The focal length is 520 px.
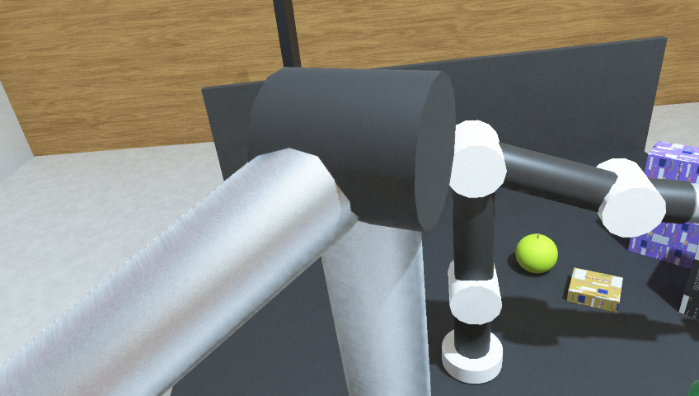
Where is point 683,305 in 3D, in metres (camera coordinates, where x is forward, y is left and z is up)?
(0.853, -0.548, -0.176)

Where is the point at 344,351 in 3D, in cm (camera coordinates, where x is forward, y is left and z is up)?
(39.3, 0.3, -11.6)

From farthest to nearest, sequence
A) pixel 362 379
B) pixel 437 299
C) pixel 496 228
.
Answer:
1. pixel 496 228
2. pixel 437 299
3. pixel 362 379

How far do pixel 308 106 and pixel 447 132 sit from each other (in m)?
0.088

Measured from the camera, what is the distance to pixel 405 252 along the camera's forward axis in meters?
0.332

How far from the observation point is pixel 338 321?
37.8cm

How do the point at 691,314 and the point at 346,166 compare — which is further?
the point at 691,314

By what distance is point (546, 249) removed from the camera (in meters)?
0.945

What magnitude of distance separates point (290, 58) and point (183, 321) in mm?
1765

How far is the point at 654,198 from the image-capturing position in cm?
59.9

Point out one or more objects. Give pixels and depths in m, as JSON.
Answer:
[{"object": "box", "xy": [595, 289], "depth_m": 0.892}]

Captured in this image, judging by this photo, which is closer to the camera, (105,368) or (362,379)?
(105,368)

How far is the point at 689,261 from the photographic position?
0.947 m

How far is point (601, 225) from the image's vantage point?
3.593 feet

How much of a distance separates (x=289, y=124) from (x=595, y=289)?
785 millimetres

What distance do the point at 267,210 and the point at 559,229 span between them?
3.139 feet

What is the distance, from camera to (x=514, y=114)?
4.302 ft

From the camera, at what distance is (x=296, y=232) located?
0.916 feet
